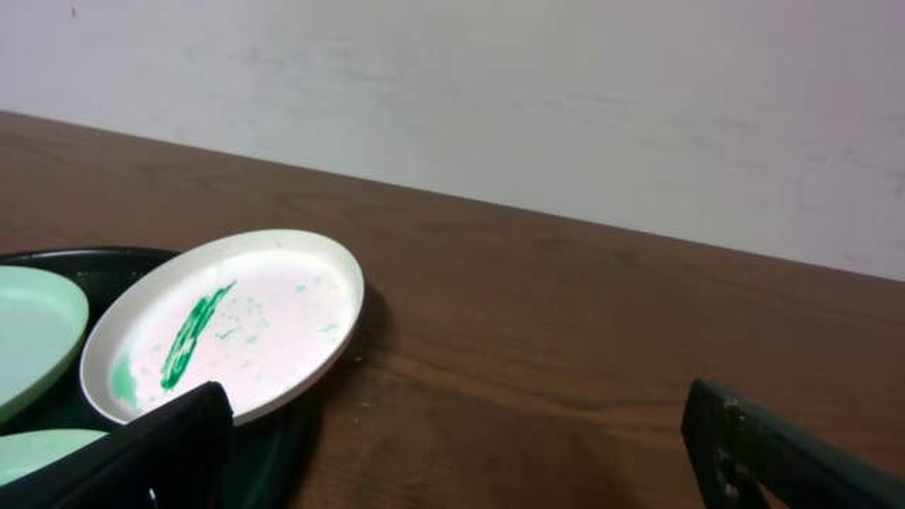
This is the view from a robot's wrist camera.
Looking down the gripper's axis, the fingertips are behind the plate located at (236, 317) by 21.0 centimetres.
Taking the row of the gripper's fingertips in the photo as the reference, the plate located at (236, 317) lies above it.
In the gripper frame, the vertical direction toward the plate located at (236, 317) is down.
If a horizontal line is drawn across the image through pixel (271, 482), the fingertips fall above it.
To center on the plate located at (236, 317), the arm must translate left.
